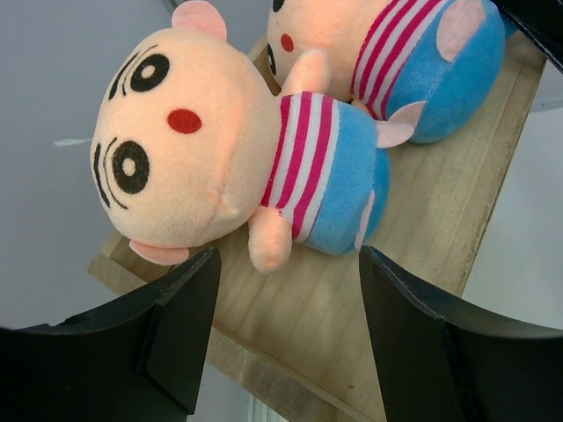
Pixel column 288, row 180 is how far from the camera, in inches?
7.0 in
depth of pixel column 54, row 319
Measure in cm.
31.4 cm
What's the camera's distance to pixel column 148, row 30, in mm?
498 mm
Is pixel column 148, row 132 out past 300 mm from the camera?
no
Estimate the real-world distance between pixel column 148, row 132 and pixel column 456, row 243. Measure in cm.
17.9 cm
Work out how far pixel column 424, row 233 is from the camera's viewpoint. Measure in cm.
21.2 cm
